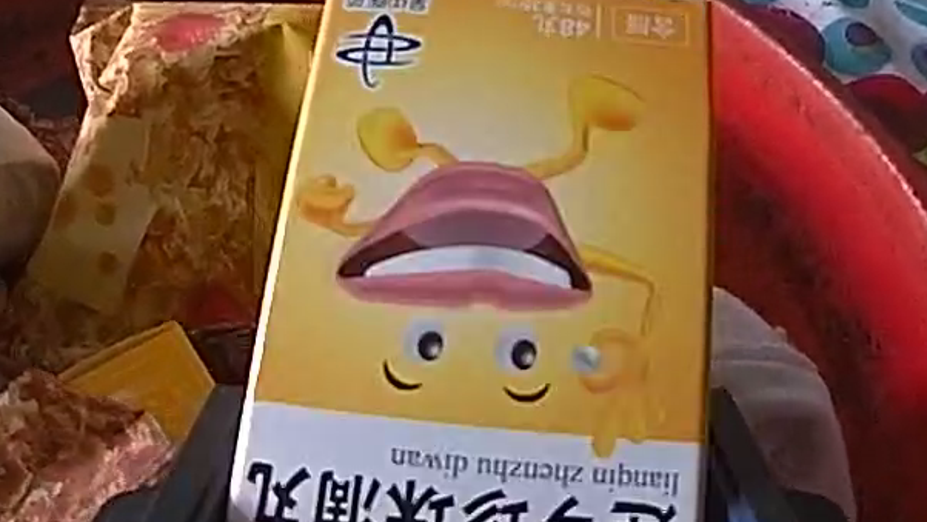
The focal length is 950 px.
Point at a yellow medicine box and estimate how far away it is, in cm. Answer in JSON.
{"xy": [470, 455], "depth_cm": 9.3}
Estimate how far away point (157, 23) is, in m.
0.199
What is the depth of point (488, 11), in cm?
11.5
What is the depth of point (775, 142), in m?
0.227
